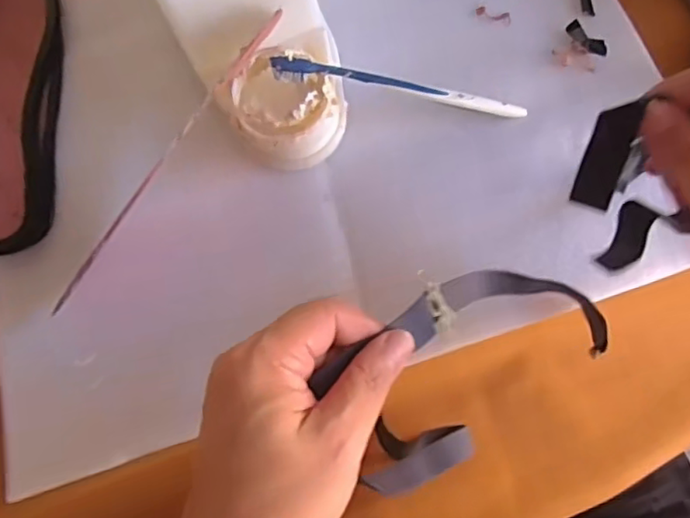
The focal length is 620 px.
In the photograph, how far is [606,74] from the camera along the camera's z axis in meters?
0.440

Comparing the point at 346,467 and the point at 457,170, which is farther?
the point at 457,170

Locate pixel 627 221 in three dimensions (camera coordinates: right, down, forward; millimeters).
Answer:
(144, -19, 300)

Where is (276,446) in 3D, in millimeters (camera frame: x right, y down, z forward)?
(-26, 75, 259)

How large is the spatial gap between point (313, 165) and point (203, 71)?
0.101 metres

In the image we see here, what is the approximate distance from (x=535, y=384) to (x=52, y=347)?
35.3 cm

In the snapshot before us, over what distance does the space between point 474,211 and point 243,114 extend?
0.573 ft

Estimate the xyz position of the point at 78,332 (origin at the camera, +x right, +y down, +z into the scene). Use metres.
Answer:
(-0.175, 0.047, 0.431)

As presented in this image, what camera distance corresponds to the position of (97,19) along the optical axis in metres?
0.495

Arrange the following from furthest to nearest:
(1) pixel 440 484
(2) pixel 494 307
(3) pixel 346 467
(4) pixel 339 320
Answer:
1. (1) pixel 440 484
2. (2) pixel 494 307
3. (4) pixel 339 320
4. (3) pixel 346 467

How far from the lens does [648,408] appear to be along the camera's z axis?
1.549 ft

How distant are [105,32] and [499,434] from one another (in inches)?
17.29

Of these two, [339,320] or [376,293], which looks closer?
[339,320]

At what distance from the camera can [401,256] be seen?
1.406 ft

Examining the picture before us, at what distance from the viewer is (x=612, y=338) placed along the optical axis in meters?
0.498

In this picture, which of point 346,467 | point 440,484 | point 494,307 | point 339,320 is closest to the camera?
point 346,467

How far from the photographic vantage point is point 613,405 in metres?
0.476

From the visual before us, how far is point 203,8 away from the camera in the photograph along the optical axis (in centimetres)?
39.3

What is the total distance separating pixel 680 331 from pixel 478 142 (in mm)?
229

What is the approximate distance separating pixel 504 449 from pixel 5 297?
375mm

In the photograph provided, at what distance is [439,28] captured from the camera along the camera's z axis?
473mm

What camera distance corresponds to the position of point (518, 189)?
1.423 feet
